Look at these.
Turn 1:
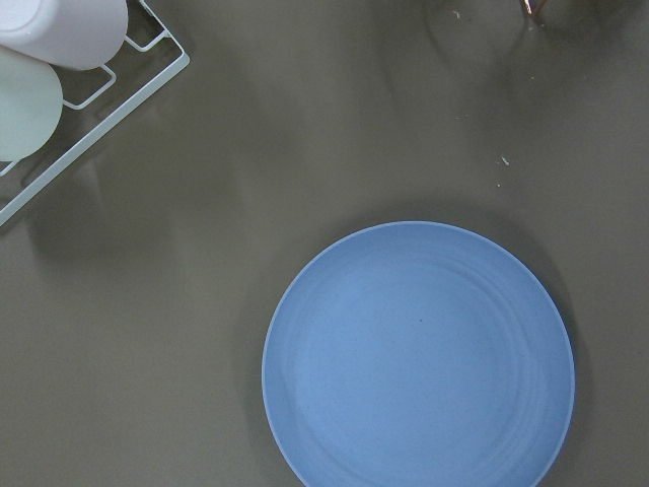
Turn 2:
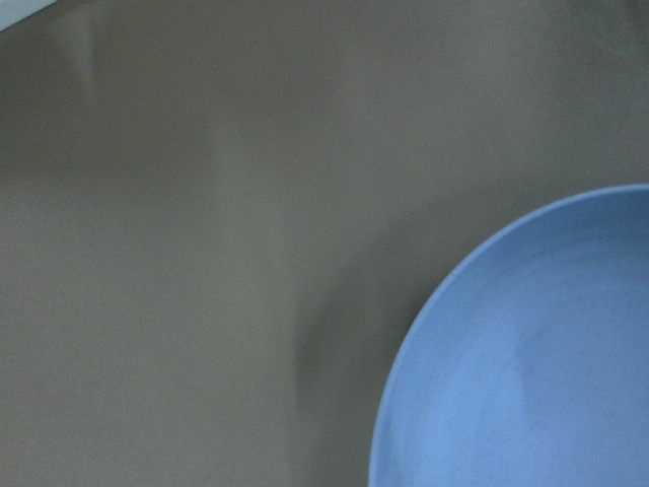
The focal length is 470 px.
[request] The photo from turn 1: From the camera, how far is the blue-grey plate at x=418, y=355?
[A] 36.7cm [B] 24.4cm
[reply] [A] 36.7cm
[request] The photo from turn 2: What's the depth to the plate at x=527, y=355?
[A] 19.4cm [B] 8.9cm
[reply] [A] 19.4cm
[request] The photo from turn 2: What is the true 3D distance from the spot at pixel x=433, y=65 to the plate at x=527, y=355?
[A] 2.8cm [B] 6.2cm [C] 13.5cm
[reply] [C] 13.5cm
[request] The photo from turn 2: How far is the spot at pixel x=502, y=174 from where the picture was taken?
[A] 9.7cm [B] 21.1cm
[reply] [B] 21.1cm
